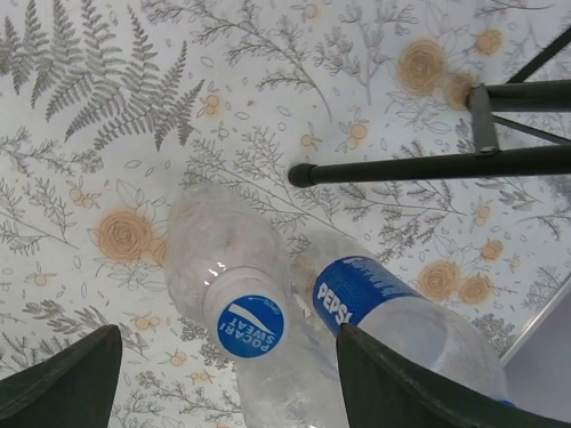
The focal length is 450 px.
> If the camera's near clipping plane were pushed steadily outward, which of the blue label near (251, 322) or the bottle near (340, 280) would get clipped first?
the blue label
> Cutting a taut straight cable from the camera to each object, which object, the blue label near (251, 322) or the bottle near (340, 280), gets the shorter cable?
the blue label
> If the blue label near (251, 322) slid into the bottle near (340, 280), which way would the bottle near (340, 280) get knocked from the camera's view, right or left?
right
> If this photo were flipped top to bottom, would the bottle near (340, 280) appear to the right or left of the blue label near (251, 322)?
right
